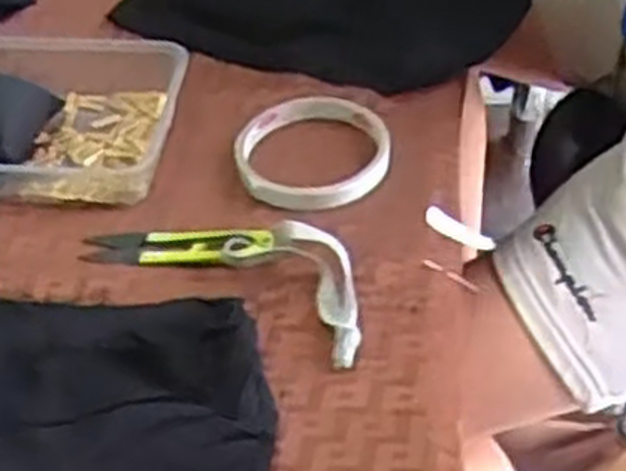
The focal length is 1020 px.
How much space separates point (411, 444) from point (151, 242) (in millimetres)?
178

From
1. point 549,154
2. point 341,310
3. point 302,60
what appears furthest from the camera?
point 549,154

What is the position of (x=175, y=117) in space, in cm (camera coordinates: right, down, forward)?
(-8.2, -7.0, 60.4)

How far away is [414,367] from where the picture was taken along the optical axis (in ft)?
1.523

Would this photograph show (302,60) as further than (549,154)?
No

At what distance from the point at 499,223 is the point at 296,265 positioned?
3.231ft

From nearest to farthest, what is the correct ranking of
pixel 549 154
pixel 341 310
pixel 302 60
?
pixel 341 310 < pixel 302 60 < pixel 549 154

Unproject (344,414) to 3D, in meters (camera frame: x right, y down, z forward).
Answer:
(0.014, 0.078, 0.447)

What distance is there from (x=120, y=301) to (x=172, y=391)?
0.084 m

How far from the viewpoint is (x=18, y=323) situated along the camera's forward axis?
0.488 meters

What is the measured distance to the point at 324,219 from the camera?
1.754 ft

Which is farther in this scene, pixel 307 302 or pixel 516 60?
pixel 516 60

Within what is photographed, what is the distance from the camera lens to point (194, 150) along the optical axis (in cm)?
58.9

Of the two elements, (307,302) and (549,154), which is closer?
(307,302)

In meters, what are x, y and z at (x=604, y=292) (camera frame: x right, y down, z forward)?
(0.191, 0.037, 0.676)

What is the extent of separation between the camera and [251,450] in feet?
1.380

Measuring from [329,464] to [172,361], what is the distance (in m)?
0.083

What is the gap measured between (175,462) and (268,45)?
33.7 centimetres

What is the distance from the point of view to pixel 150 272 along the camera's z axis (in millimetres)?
519

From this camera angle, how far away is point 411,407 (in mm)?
446

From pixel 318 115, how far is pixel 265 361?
0.184 m

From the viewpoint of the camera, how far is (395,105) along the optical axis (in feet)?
1.964

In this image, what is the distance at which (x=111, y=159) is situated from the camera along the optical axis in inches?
22.71
